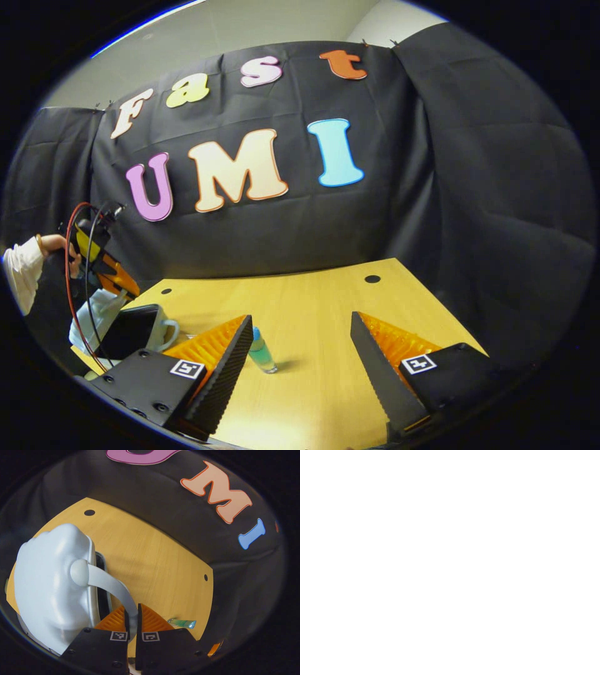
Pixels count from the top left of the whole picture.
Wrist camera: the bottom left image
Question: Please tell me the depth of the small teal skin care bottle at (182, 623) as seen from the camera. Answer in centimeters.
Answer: about 30.4cm

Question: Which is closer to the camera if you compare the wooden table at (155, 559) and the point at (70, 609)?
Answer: the point at (70, 609)

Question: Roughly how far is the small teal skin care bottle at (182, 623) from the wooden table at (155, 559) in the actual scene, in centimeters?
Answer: about 34.2cm

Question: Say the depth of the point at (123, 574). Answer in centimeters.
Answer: about 36.0cm

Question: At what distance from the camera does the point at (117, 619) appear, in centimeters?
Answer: about 9.0cm

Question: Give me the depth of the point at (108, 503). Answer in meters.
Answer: about 0.435m

